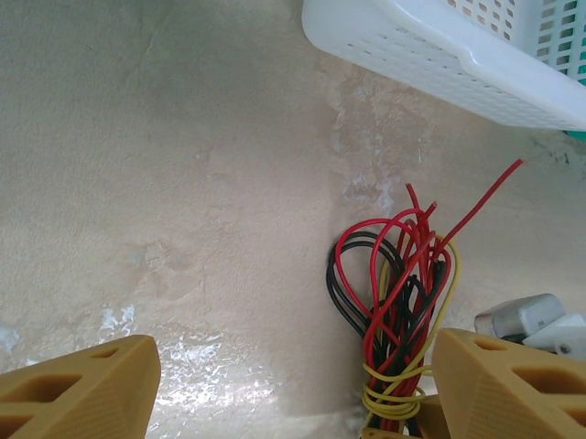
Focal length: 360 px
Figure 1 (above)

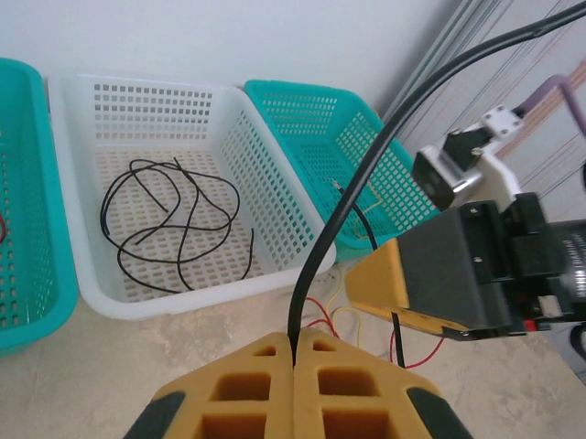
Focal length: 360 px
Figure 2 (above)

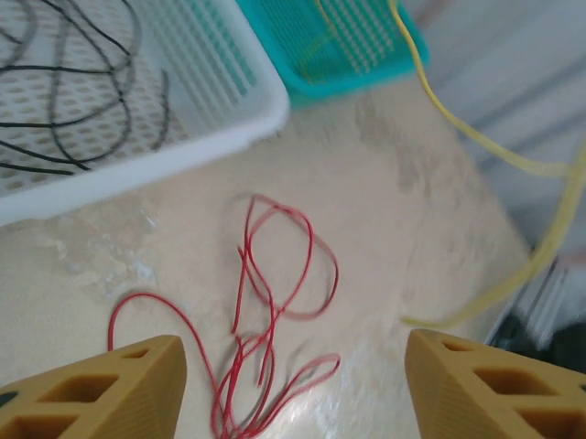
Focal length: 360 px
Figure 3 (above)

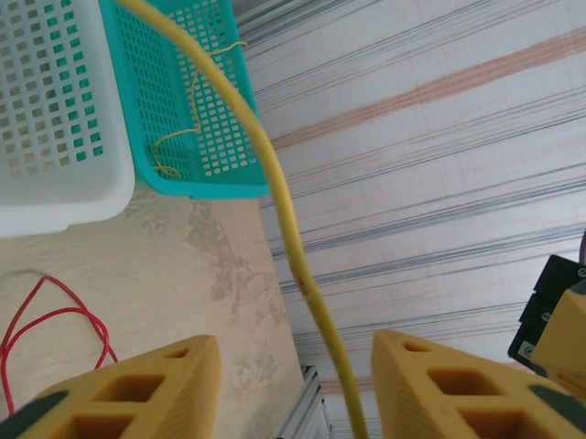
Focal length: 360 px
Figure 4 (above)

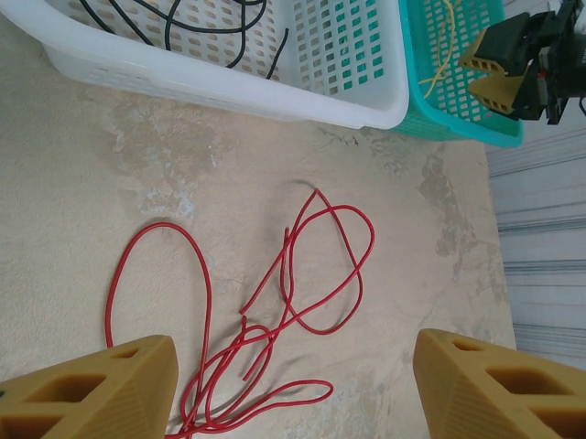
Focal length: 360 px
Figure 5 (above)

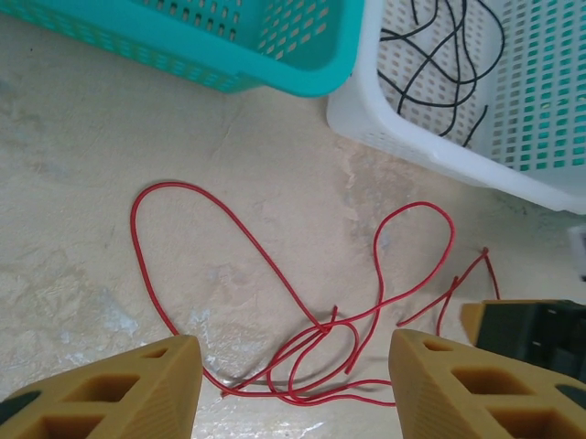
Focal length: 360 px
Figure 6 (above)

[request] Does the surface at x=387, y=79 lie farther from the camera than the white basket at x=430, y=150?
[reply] Yes
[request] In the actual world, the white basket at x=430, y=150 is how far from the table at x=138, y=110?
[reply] 195 mm
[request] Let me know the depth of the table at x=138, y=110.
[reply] 244 mm
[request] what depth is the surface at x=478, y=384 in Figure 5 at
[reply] 64 mm
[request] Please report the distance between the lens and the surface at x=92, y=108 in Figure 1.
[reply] 168 mm
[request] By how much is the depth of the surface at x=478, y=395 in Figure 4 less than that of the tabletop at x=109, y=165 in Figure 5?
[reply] 164 mm
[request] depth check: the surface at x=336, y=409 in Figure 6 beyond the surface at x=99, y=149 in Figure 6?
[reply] Yes
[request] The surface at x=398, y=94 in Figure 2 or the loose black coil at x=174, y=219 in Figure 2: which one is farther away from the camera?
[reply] The surface at x=398, y=94 in Figure 2
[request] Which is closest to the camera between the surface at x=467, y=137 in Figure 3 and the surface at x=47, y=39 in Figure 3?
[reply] The surface at x=47, y=39 in Figure 3
